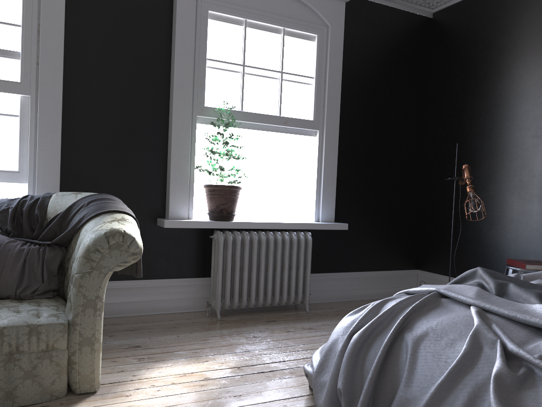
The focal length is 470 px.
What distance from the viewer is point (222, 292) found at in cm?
457

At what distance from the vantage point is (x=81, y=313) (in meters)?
2.63

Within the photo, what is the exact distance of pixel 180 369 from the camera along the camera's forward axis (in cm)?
311

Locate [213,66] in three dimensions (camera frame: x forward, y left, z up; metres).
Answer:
(4.53, 0.56, 1.41)

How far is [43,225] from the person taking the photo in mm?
3304

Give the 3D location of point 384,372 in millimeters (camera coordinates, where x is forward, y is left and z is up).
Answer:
(2199, -530, -749)

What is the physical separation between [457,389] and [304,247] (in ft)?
9.53

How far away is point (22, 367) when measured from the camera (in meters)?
2.51

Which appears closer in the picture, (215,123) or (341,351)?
(341,351)

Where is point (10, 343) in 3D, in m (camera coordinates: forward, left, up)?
(2.49, 1.38, -0.69)

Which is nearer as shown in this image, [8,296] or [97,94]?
[8,296]

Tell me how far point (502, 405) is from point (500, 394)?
0.05m

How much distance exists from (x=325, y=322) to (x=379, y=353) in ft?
7.46

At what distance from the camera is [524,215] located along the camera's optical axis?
15.3 feet

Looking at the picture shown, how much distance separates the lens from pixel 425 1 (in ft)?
18.8

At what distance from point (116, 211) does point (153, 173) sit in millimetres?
1456

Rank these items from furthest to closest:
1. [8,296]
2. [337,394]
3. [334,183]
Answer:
[334,183], [8,296], [337,394]

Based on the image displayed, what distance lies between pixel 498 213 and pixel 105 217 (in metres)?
3.95

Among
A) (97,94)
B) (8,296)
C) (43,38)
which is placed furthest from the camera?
(97,94)

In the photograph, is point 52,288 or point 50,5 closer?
point 52,288

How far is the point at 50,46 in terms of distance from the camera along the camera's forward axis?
12.7 feet

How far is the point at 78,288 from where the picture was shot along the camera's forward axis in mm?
2629

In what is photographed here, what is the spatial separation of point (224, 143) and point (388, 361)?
2.70 m
